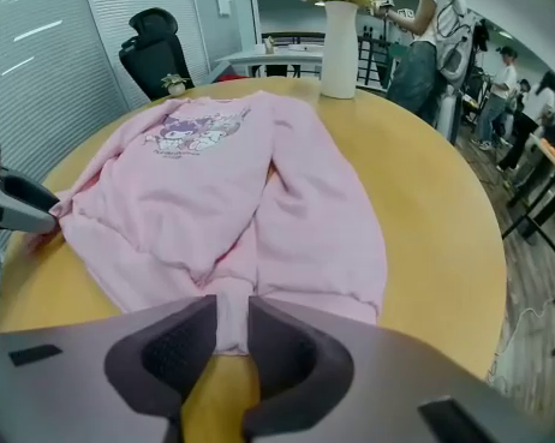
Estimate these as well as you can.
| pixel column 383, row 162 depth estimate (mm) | 240 |
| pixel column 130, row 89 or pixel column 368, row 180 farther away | pixel column 130, row 89 |
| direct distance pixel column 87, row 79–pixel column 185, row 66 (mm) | 565 |
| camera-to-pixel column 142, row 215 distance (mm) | 131 |
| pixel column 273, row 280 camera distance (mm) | 128 |
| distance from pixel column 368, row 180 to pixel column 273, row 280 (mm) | 168 |
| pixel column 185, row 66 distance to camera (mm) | 579 |
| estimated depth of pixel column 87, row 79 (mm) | 431 |
